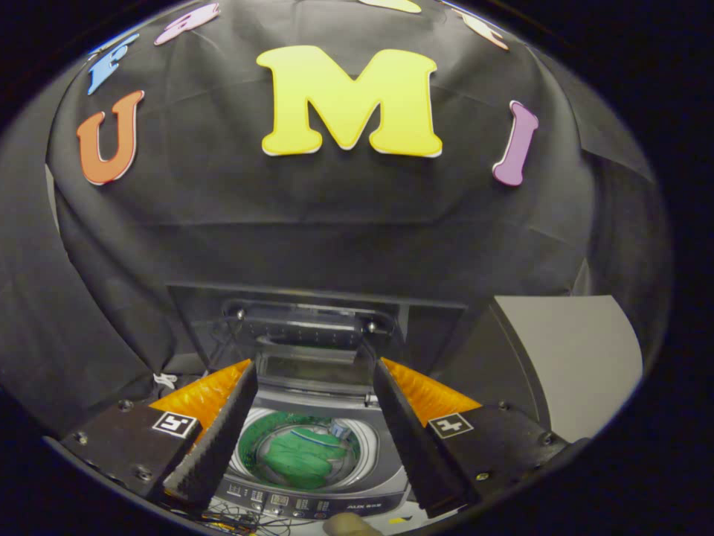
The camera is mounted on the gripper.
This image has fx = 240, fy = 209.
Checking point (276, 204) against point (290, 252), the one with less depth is point (276, 204).
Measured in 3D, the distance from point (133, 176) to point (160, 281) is 15.6 in.
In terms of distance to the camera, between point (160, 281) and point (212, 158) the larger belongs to point (160, 281).
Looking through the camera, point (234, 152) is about 15.6 in away.
